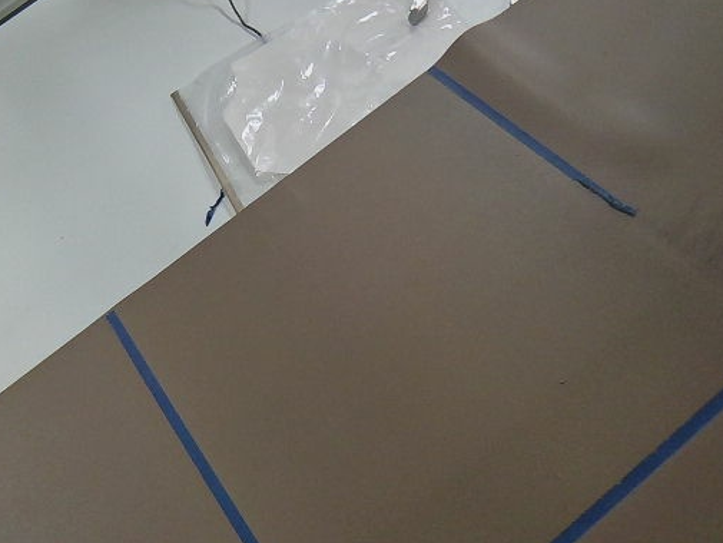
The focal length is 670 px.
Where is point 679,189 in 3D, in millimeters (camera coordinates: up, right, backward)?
(68, 265, -571)

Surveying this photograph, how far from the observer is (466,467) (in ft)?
1.63

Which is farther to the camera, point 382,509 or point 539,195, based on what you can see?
point 539,195

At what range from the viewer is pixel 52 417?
58.1 centimetres

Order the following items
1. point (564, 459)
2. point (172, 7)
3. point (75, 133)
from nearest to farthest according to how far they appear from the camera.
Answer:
point (564, 459), point (75, 133), point (172, 7)

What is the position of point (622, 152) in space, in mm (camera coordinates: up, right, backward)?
(104, 228, -598)

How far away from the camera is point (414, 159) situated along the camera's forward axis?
2.096 ft

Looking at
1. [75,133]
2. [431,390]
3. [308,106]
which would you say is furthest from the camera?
[75,133]

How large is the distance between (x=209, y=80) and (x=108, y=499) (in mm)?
568

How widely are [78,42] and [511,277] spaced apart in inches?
30.86

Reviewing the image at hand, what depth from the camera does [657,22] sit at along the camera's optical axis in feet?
2.16

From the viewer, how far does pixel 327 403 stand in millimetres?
540

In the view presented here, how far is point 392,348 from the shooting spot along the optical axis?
55.2cm

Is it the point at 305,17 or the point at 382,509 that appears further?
the point at 305,17

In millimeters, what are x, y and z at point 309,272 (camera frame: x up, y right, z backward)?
(-1, -47, -602)

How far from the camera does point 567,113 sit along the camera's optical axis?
62.8 cm

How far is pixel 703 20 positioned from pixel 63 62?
2.749ft

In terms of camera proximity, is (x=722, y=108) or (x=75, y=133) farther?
(x=75, y=133)

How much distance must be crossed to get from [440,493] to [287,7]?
2.339 feet

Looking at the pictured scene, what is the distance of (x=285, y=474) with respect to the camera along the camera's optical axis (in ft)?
1.70

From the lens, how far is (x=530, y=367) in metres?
0.52

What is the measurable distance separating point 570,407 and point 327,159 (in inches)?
12.77

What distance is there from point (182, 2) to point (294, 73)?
261 mm
